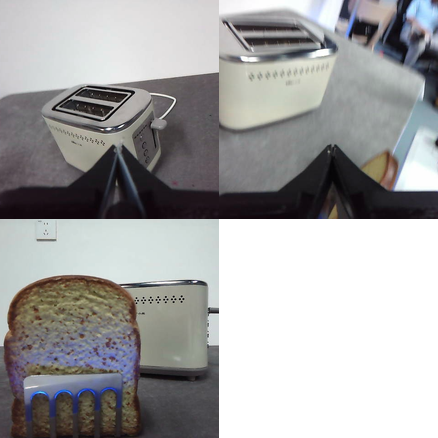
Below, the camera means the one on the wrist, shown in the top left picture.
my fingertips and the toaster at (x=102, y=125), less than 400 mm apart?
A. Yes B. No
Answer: A.
